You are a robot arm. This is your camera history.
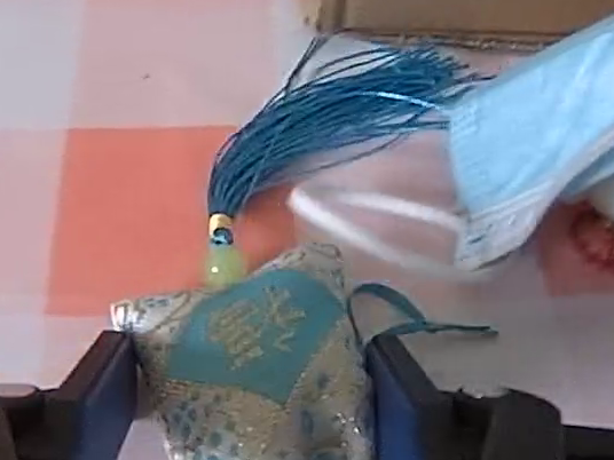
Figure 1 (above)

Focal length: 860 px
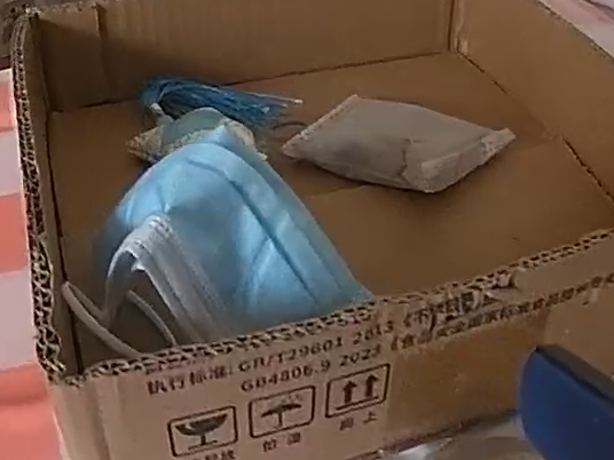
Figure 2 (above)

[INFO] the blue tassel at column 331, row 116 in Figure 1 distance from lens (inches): 8
